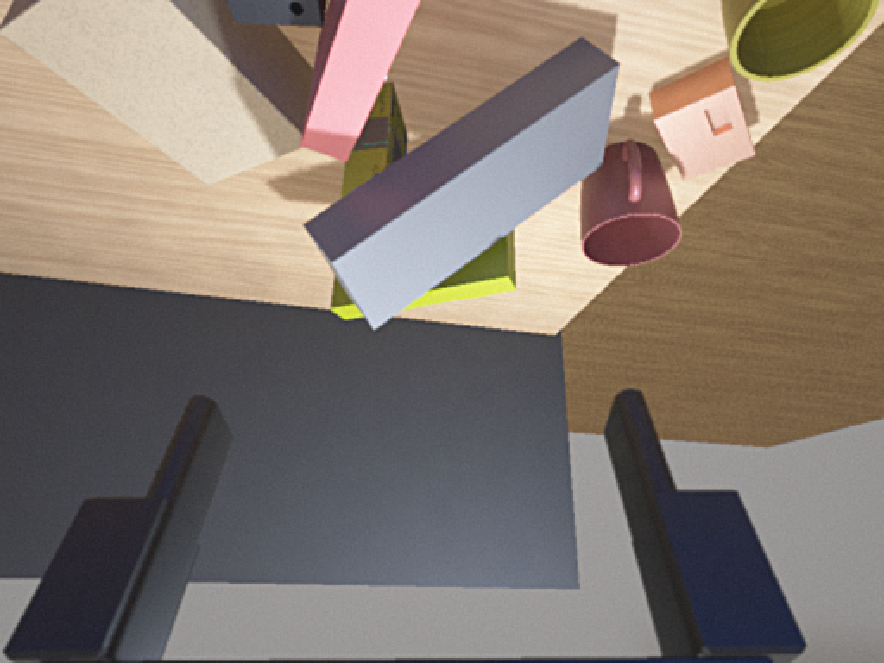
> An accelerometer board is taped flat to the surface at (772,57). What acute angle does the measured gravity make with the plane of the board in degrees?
2
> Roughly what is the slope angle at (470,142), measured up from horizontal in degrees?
90
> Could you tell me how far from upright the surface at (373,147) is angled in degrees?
0
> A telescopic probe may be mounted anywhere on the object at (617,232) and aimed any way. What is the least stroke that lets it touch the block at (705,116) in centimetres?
1.1
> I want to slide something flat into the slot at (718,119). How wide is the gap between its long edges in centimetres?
1.5
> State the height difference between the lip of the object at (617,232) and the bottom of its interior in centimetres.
8.5
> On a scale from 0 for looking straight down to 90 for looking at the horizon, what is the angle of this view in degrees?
66
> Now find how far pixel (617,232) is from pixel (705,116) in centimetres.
14.4
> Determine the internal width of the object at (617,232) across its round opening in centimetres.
8.7
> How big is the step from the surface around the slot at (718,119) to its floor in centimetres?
0.7
